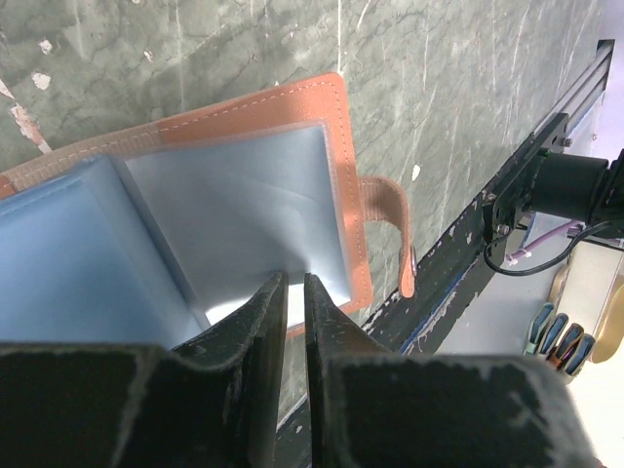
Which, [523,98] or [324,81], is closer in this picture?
[324,81]

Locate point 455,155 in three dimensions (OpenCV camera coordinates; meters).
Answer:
(0.108, -0.060, 0.284)

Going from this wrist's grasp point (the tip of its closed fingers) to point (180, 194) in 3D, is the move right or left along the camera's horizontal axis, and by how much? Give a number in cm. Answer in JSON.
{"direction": "left", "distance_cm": 4.4}

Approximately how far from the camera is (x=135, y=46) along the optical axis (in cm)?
11.3

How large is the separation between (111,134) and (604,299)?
0.863 metres

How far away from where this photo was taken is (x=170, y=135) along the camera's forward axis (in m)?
0.115

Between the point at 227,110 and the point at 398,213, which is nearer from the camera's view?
the point at 227,110

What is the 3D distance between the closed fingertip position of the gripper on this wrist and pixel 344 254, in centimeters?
1.7

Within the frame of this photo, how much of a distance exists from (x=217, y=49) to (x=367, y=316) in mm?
103

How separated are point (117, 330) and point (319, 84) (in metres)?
0.102

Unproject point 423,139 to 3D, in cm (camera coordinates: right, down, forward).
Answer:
(7.2, -6.2, 24.5)

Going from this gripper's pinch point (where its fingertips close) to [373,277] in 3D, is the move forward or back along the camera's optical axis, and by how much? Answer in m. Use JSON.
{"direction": "forward", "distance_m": 0.098}

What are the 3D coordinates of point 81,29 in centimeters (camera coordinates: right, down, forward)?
(-6.3, -5.6, 10.3)

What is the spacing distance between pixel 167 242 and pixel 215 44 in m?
0.070

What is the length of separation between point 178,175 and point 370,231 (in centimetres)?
13.6

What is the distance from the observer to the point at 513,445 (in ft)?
0.099

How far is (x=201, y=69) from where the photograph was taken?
130 mm

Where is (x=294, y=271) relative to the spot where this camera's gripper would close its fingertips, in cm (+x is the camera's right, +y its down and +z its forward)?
(-0.8, -0.5, 0.1)

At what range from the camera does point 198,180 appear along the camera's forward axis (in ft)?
0.405

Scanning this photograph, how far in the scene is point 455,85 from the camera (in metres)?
0.255

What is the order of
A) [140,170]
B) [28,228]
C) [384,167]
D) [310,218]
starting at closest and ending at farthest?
[28,228] < [140,170] < [310,218] < [384,167]

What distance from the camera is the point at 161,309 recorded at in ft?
0.442

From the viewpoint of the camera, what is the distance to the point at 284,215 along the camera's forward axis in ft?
0.453

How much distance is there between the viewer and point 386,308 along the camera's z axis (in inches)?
10.59

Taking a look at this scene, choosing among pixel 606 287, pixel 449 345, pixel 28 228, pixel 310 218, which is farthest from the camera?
pixel 606 287

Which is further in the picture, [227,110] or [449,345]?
[449,345]

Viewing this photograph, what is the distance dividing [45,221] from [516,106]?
0.370 metres
